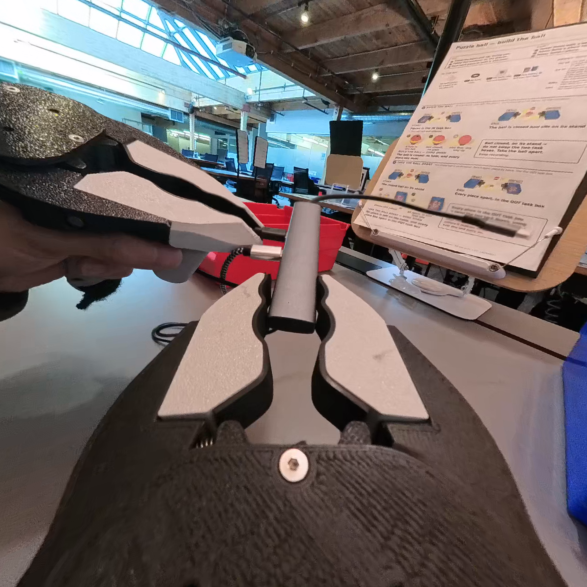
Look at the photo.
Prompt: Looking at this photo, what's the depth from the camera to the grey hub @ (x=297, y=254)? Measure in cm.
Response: 13.6cm

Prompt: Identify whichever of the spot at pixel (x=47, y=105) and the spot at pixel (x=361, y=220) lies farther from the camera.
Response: the spot at pixel (x=361, y=220)

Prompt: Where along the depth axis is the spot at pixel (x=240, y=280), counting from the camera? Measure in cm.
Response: 39.1cm

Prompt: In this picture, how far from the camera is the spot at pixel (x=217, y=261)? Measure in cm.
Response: 34.6cm

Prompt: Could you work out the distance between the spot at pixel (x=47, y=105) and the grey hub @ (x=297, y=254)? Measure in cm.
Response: 14.9cm

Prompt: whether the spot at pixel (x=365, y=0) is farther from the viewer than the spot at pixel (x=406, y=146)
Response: yes

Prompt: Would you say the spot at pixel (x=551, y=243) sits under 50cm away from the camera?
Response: yes

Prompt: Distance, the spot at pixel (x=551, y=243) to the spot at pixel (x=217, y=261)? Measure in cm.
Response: 46.2cm

